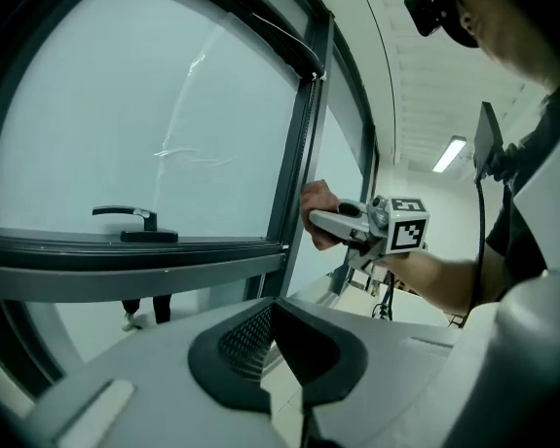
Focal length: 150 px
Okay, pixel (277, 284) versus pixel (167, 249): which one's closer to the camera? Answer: pixel (167, 249)
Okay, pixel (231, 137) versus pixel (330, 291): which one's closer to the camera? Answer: pixel (231, 137)
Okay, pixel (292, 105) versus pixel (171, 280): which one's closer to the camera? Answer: pixel (171, 280)
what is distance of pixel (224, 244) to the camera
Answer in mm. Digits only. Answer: 365
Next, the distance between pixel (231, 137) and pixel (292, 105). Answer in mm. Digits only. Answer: 359
